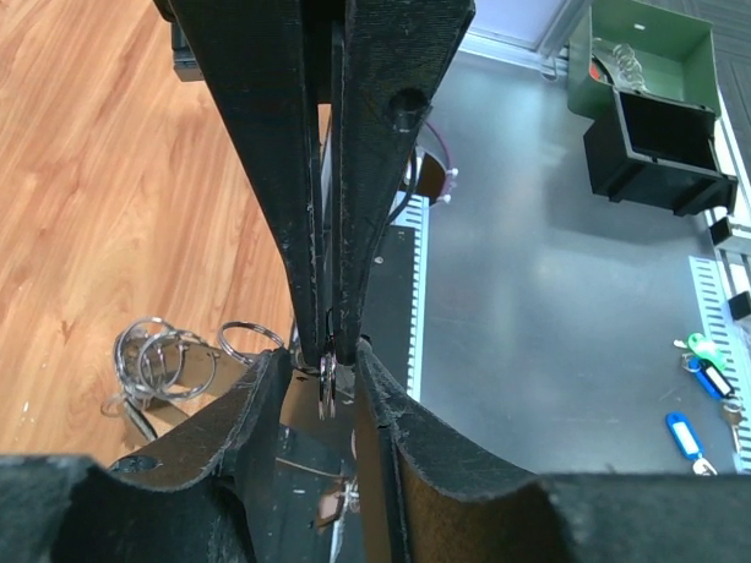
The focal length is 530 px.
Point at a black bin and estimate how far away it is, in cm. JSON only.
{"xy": [652, 135], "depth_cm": 69.7}
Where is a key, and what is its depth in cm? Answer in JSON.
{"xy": [732, 409], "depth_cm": 56.2}
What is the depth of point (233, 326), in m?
0.51
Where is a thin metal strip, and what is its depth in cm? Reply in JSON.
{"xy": [724, 333], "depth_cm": 60.8}
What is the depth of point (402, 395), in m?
0.11
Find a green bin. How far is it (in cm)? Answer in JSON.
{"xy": [667, 36], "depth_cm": 79.1}
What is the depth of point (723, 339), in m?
0.60
